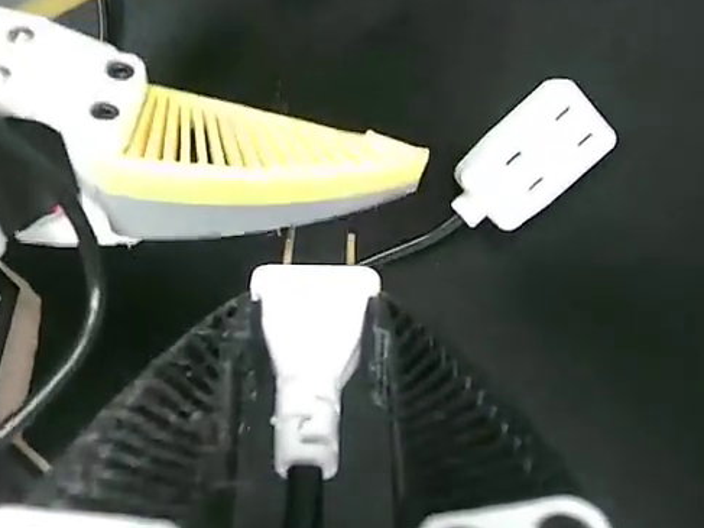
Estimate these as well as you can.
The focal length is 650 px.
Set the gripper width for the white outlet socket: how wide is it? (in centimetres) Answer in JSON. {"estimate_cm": 3.3}
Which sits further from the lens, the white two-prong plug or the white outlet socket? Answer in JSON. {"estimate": "white outlet socket"}
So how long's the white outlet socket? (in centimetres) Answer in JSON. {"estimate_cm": 5.8}
